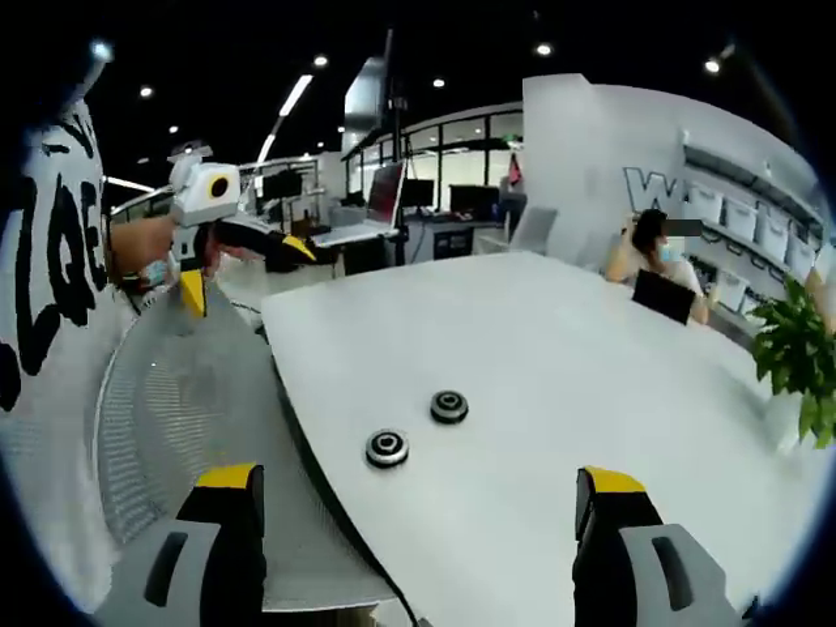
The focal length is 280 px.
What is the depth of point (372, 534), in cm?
17.5
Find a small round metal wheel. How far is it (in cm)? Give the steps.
Pixel: (448, 408)
Edges: (431, 407), (468, 407)
Apparent size = 468 - 431 = 37 px
Actual size ≈ 4.0 cm
Depth = focal length × actual size / apparent size = 280 × 4.0 / 37 = 30.3 cm
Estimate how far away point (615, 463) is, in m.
0.225
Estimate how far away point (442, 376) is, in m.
0.376
